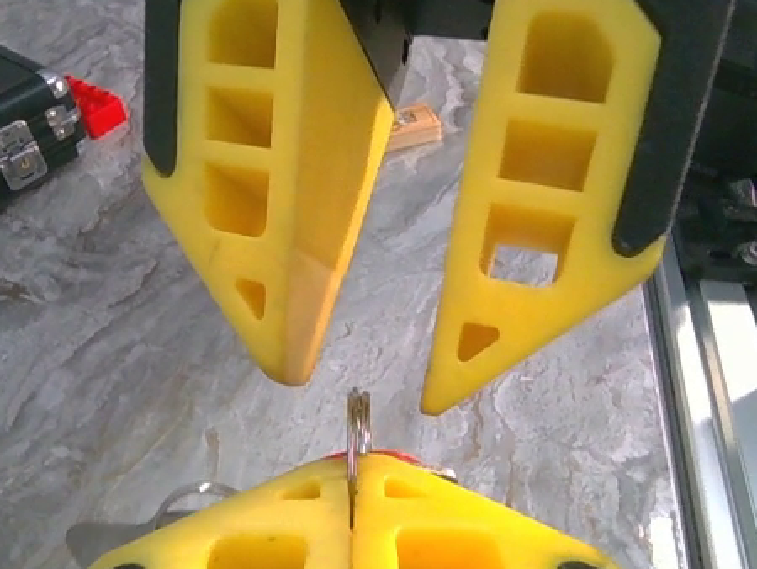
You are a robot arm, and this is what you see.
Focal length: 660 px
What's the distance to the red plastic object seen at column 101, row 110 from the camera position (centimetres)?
48.1 cm
